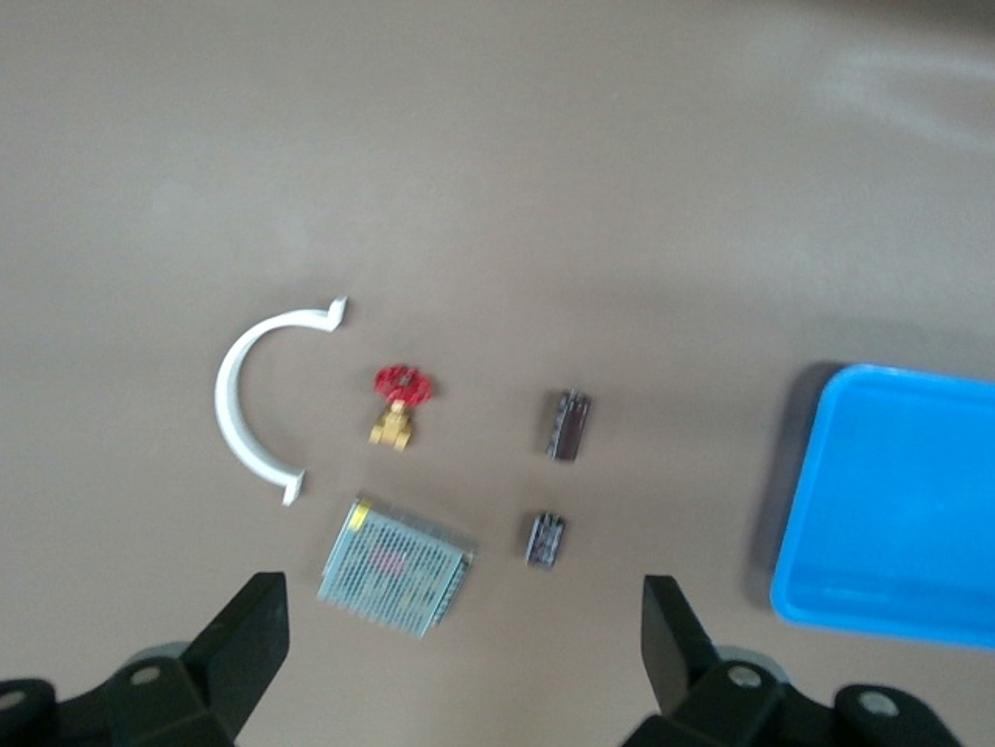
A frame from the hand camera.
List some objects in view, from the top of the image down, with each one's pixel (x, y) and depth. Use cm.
1. white curved plastic handle: [230, 419], 56.0 cm
2. blue plastic tray: [891, 526], 60.6 cm

